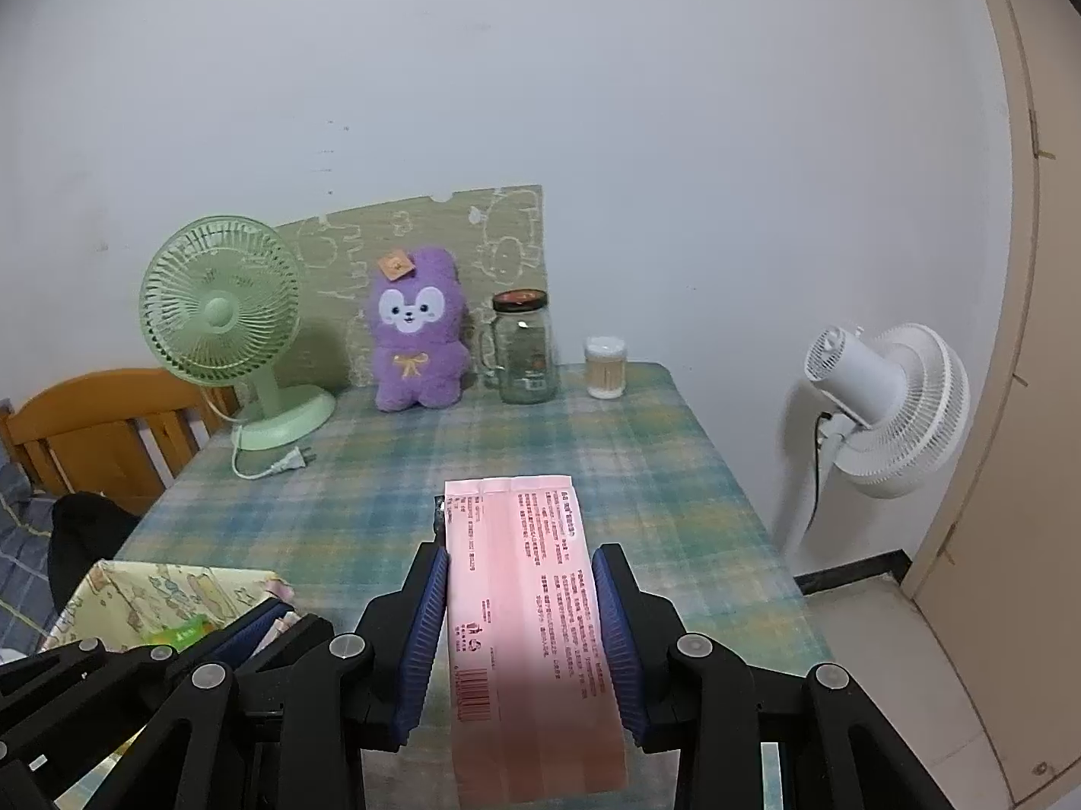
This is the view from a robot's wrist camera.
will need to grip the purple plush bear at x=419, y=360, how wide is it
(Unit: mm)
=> About 124 mm.
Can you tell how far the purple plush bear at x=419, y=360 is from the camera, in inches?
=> About 23.9 in.
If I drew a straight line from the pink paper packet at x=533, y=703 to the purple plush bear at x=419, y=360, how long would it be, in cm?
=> About 55.4 cm.
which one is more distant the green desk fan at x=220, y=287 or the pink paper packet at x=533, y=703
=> The green desk fan.
